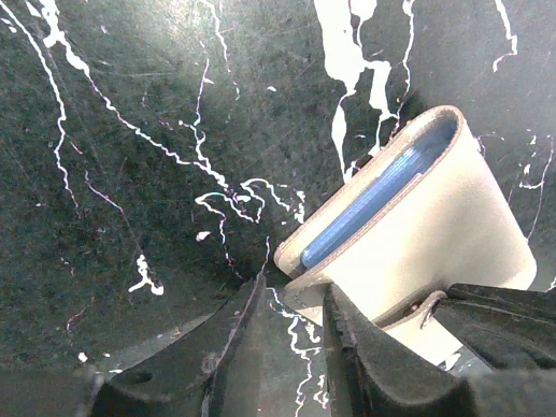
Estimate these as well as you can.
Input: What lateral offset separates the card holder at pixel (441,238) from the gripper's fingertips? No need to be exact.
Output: My estimate is 5 cm to the right.
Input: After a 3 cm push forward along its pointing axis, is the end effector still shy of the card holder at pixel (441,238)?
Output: no
